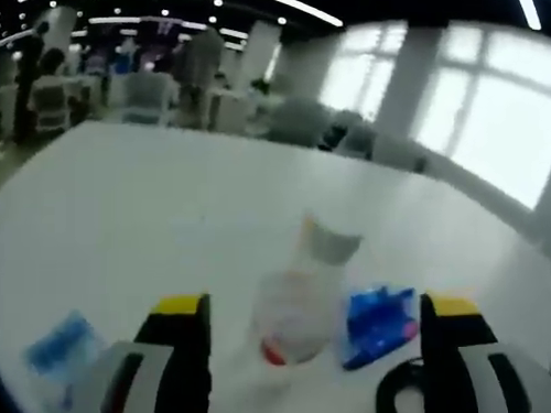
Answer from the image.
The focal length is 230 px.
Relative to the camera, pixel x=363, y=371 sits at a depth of 0.19 m.
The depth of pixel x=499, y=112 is 1.29 m.
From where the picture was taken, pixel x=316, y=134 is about 2.27 m away.
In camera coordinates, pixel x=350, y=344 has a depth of 0.20 m.
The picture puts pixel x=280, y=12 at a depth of 3.70 m.
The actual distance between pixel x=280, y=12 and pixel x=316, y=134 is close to 3.66 m.
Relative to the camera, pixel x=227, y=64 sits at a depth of 4.69 m.
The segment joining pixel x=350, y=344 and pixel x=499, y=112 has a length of 2.49 m.
